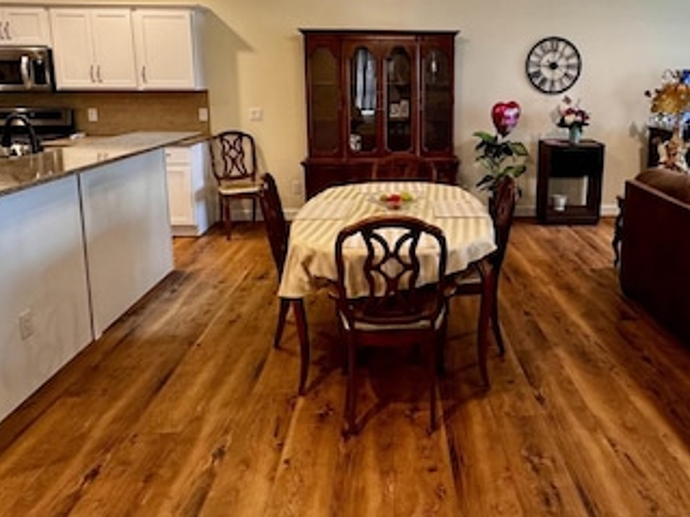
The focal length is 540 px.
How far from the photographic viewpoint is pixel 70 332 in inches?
120

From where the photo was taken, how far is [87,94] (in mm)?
5257

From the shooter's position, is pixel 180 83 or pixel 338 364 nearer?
pixel 338 364

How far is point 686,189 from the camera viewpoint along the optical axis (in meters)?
2.62

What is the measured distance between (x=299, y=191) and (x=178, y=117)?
1.32 m

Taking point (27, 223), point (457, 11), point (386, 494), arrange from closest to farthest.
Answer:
point (386, 494) → point (27, 223) → point (457, 11)

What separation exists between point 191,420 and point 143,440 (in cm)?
18

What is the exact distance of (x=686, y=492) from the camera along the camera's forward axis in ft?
6.08

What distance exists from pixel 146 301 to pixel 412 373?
6.34 feet

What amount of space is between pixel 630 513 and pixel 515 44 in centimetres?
430

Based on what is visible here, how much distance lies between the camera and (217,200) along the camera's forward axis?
5.62 metres

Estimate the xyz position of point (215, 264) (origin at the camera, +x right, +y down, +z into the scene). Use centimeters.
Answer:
(-94, 0, 445)

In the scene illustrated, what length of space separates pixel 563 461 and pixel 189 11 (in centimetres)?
449

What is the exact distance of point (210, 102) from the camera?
5258 mm

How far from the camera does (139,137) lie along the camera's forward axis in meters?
3.91

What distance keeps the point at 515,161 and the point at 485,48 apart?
117 cm

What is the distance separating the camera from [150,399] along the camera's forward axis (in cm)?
273

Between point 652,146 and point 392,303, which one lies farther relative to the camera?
point 652,146

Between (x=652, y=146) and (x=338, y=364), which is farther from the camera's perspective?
(x=652, y=146)

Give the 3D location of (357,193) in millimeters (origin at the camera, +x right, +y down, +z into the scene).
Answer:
(102, -403, 3195)

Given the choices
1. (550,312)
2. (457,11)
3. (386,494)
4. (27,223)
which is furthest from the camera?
(457,11)

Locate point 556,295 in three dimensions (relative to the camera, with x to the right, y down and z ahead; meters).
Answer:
(1.43, 0.23, 3.47)

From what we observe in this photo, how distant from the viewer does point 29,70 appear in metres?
4.89
